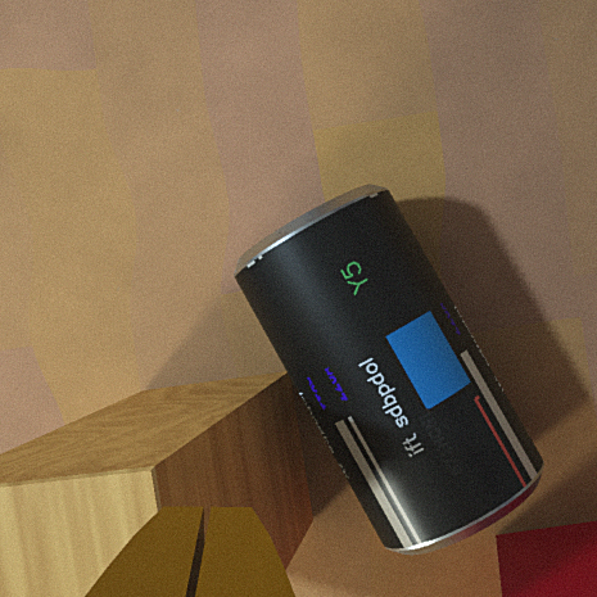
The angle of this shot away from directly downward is 11°.
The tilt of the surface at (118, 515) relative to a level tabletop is 0°.
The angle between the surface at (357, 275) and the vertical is 70°.
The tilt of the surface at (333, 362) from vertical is 71°.
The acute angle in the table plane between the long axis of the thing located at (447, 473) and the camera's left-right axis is 60°.
